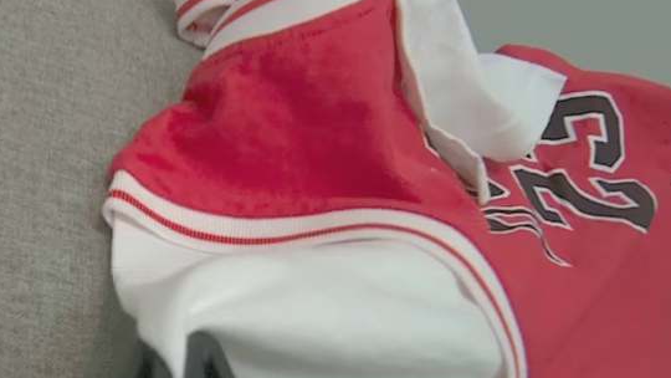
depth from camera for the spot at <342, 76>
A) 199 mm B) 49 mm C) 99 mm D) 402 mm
A
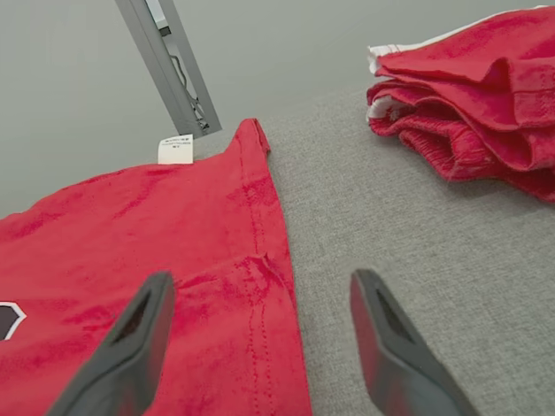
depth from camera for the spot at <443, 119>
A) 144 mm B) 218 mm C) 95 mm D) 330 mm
B
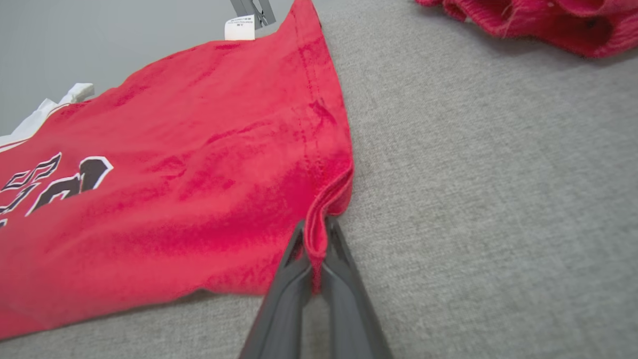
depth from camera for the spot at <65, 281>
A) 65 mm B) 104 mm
B
